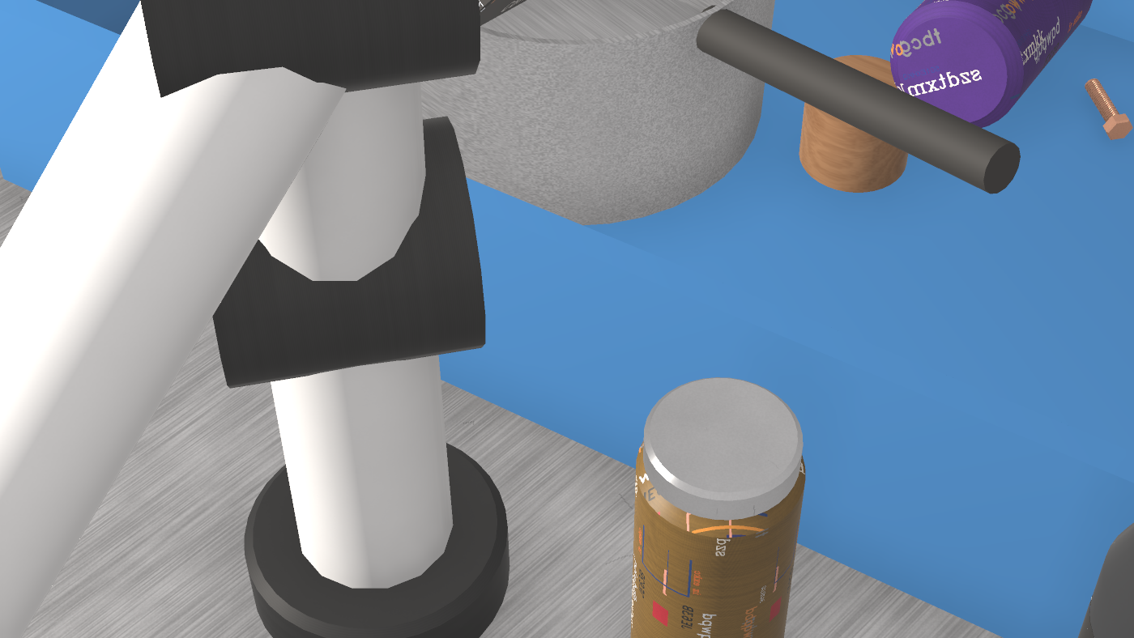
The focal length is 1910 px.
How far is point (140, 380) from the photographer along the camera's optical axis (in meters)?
0.542

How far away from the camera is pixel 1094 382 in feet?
2.823

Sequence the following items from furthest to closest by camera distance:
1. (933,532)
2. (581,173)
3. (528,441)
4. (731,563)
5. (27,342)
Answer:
(581,173) → (528,441) → (933,532) → (731,563) → (27,342)

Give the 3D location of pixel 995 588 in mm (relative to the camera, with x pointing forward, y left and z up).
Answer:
(754, -169, -106)

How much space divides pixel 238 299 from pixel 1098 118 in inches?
21.18

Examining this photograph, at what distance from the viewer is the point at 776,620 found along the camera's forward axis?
28.47 inches

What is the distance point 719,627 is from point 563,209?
0.918 feet

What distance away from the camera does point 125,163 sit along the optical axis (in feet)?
1.704

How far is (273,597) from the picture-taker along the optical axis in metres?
0.748

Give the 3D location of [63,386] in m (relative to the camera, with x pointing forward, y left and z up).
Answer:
(0.532, 0.140, -0.019)

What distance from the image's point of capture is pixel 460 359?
84.9 cm

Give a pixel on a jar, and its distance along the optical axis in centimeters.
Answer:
(716,512), 66.0 centimeters

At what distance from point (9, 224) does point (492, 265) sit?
286 mm

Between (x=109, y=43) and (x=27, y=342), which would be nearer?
(x=27, y=342)

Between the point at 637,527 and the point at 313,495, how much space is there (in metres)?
0.122

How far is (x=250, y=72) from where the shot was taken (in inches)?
20.22

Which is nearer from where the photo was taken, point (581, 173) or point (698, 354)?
point (698, 354)

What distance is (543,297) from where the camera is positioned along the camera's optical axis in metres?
0.787
